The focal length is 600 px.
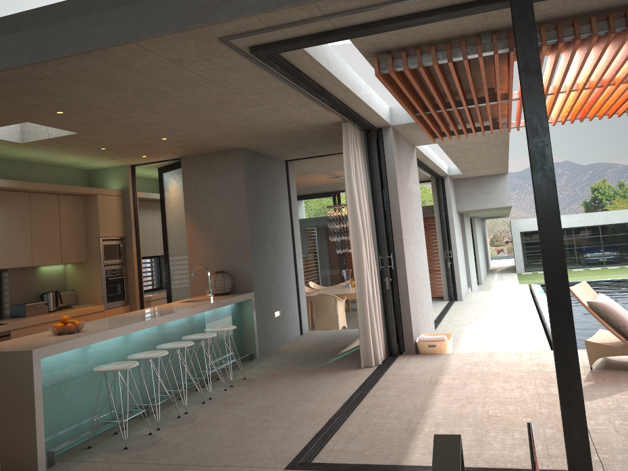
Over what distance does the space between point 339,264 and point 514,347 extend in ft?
28.1

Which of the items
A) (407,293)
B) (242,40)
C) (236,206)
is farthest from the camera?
(236,206)

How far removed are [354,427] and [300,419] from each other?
1.76 feet

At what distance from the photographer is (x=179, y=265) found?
923cm

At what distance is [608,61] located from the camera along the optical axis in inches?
191

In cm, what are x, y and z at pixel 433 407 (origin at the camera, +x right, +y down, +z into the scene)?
(105, 150, 538)

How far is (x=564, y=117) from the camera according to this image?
24.4 feet

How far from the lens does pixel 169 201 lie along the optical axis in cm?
937

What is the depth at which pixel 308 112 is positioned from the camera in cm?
654

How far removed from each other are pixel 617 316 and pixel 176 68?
16.1ft

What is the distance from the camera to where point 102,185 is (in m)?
9.18

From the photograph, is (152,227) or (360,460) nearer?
(360,460)

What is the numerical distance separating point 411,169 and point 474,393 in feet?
14.1

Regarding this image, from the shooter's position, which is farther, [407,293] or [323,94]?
[407,293]

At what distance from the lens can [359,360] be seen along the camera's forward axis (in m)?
7.58

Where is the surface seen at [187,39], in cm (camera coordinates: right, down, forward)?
(-86, -133, 394)

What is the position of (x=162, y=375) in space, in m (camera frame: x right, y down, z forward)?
(-1.60, 1.47, 6.41)

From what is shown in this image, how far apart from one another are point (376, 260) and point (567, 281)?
4.37m

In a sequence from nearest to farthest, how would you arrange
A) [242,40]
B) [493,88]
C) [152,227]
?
1. [242,40]
2. [493,88]
3. [152,227]

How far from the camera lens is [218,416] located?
564 centimetres

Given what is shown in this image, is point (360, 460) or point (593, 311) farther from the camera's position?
point (593, 311)

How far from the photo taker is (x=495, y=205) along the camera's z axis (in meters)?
16.7

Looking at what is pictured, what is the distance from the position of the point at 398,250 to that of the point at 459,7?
14.3ft
